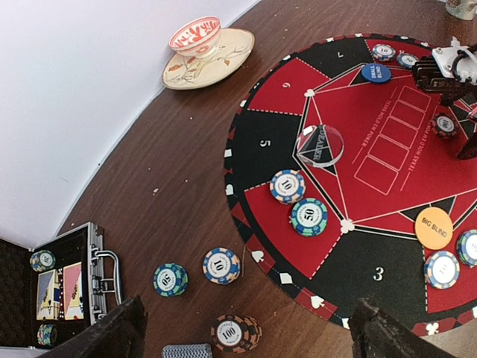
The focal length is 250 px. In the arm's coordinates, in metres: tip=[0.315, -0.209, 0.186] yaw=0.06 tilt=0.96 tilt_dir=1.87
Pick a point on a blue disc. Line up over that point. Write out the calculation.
Blue disc: at (375, 72)
Spot straight below the gripper: (299, 312)
Offset right in the picture: about 0.158 m
Offset up in the picture: about 0.318 m
Picture right, in the arm's axes = (cos(yaw), sin(yaw)) = (cos(0.06), sin(0.06)) = (0.998, 0.060)
Picture up, in the arm's axes = (-sin(yaw), cos(yaw)) = (-0.060, 0.998)
Move = offset right * picture right + offset up * picture up = 0.158 * (0.998, 0.060) + 0.318 * (-0.060, 0.998) = (0.139, 0.327) m
Goal = tip + move = (0.315, -0.209) + (0.139, 0.327) = (0.454, 0.118) m
Distance to move = sqrt(0.139^2 + 0.327^2) = 0.355 m
Lined up already (within 0.02 m)? 0.355 >= 0.02, so no
